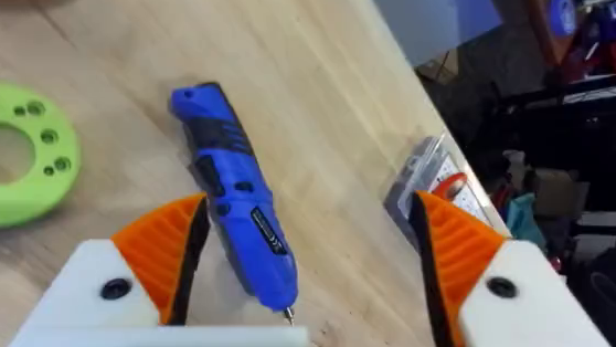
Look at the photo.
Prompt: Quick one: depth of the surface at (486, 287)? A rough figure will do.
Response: Depth: 116 mm.

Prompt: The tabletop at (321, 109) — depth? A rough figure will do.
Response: The tabletop at (321, 109) sits about 435 mm away.

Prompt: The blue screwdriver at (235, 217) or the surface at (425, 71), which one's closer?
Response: That would be the blue screwdriver at (235, 217).

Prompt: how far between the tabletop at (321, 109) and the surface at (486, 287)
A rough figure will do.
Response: I get 337 mm.

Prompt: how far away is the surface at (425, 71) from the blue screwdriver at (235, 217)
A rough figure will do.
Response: My estimate is 1709 mm.

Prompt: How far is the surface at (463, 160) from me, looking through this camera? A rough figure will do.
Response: About 537 mm from the camera.

